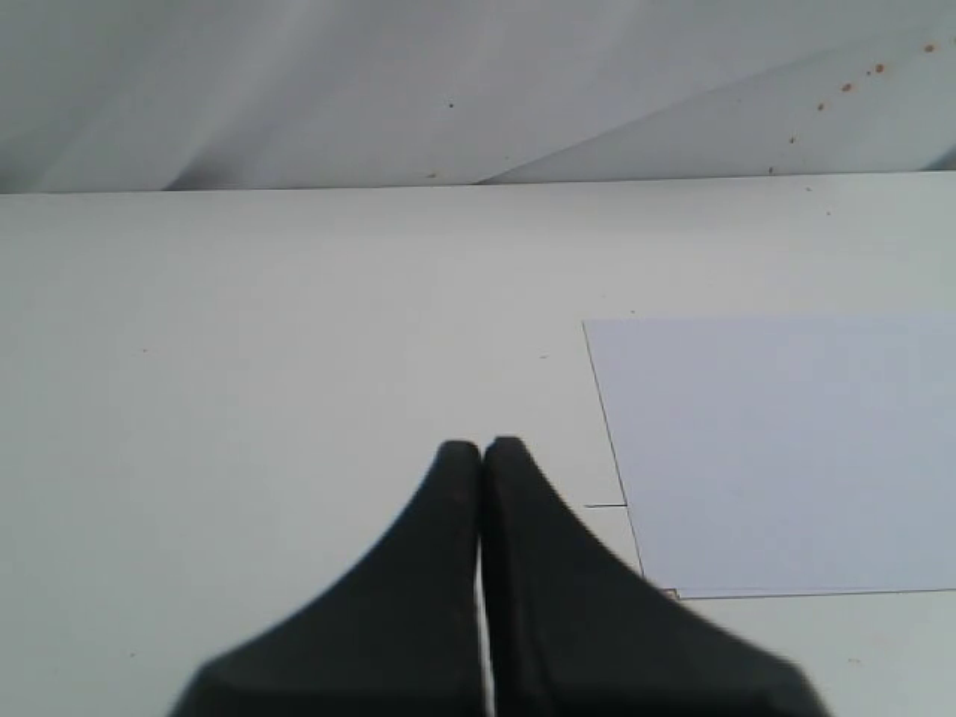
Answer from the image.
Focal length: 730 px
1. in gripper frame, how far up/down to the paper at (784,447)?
12.6 centimetres down
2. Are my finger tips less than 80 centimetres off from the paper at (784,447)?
Yes
